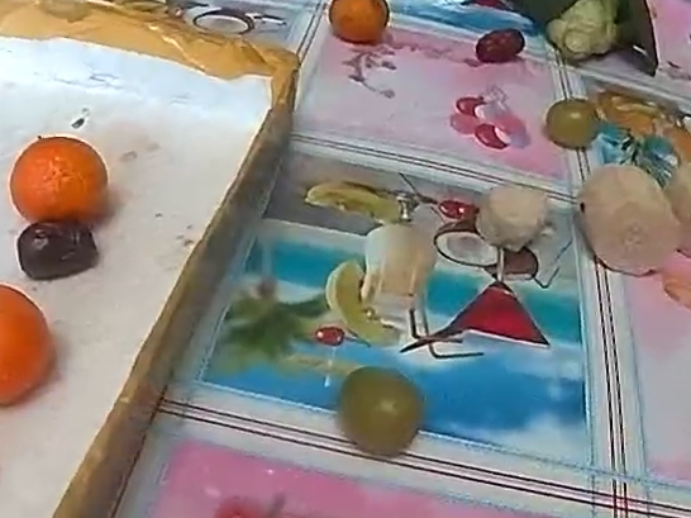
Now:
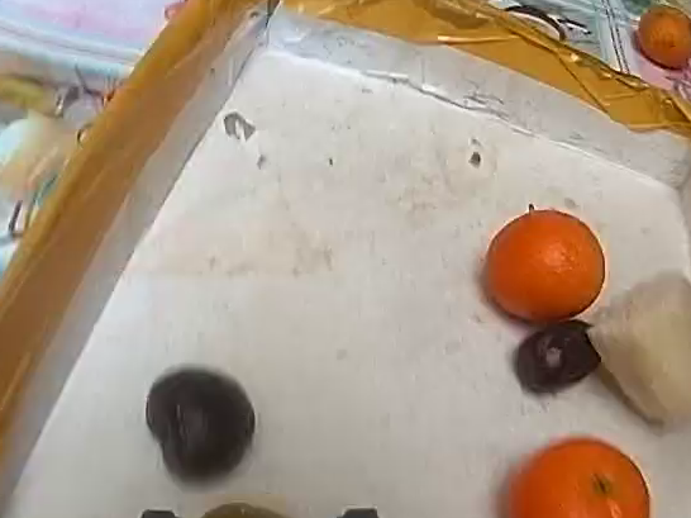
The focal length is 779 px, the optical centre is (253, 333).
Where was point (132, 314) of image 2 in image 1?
out of view
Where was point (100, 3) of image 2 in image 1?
out of view
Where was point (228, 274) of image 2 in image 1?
out of view
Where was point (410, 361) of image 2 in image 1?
out of view
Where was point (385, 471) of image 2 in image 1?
out of view
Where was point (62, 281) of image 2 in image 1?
out of view
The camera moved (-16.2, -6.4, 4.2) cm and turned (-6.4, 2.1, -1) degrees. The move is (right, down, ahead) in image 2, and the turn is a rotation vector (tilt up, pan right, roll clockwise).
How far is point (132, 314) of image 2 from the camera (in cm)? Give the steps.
Same point in image 1: out of view, so can't triangulate
Depth ~ 20.7 cm
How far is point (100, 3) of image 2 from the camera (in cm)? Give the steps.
Same point in image 1: out of view, so can't triangulate
Depth ~ 30.5 cm
